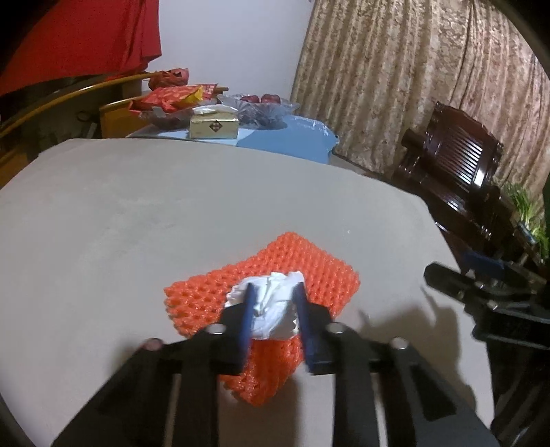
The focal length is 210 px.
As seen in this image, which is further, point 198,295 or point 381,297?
point 381,297

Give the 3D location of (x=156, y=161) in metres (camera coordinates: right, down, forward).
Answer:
(-0.226, -0.139, 0.340)

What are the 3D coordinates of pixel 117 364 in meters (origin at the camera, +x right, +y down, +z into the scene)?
(-0.120, 0.099, 0.103)

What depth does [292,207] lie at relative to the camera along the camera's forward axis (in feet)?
0.942

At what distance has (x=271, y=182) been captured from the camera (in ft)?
1.085

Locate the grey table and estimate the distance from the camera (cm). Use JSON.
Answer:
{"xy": [138, 213], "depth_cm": 22.9}

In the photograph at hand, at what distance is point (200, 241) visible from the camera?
215mm

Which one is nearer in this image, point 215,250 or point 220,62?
point 215,250

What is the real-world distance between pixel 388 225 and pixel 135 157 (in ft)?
1.614

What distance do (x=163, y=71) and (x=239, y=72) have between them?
2.942 feet

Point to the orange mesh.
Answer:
(309, 268)

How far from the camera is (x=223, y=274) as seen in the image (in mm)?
170

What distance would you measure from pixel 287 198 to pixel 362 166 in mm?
1978

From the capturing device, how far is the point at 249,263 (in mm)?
184

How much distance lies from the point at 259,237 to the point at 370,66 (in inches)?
86.02

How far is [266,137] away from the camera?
519mm

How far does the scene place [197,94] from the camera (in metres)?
0.502

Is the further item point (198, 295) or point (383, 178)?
point (383, 178)

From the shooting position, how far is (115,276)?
159mm
